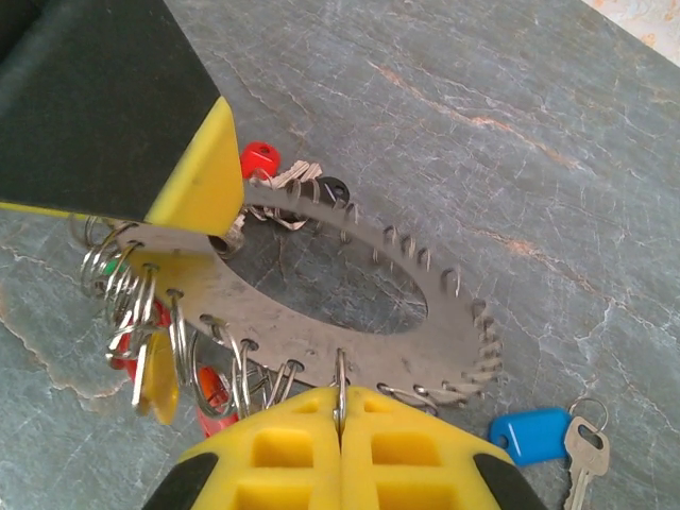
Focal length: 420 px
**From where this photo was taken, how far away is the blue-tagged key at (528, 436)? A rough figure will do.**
19 cm

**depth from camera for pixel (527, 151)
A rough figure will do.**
31 cm

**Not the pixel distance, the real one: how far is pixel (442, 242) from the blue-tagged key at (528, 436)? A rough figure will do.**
11 cm

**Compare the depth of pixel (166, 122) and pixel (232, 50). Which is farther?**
pixel (232, 50)

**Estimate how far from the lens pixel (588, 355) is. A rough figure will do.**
22 cm

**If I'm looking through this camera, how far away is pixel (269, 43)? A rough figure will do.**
32 cm

